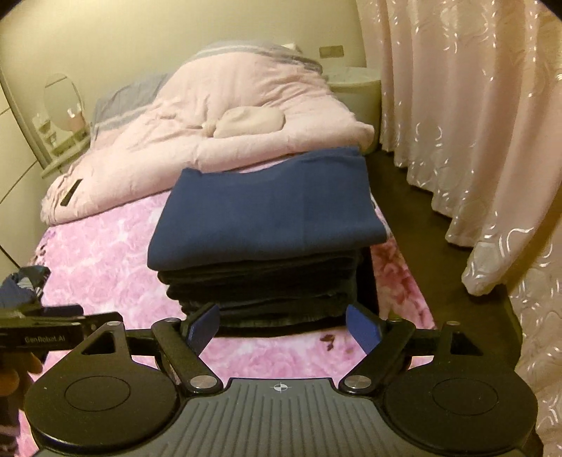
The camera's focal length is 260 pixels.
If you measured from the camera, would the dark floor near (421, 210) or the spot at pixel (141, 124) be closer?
the spot at pixel (141, 124)
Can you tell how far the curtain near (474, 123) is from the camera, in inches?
28.2 inches
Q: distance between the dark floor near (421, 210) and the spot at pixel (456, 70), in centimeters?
76.2 centimeters
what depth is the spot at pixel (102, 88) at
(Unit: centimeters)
135.8 centimeters
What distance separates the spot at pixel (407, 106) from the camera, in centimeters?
110.7 centimeters
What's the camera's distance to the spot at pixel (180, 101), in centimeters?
96.8 centimeters
